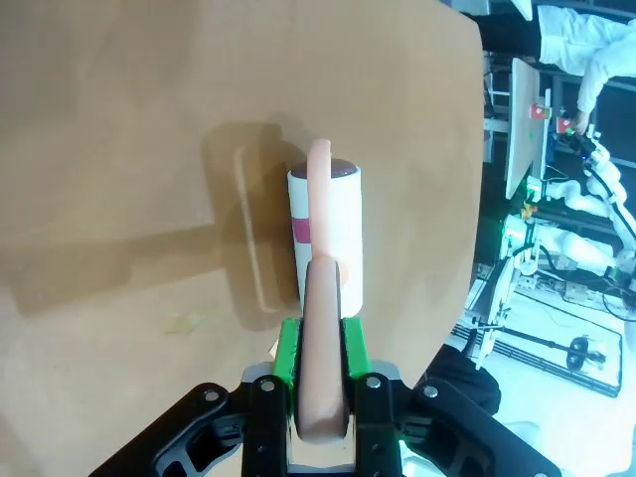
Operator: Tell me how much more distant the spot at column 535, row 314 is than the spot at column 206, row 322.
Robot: 129.8 inches
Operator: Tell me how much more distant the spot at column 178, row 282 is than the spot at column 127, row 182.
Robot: 1.3 inches
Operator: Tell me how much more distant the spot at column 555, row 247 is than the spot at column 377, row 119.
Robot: 42.9 inches
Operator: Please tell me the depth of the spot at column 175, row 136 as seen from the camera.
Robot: 6.4 inches
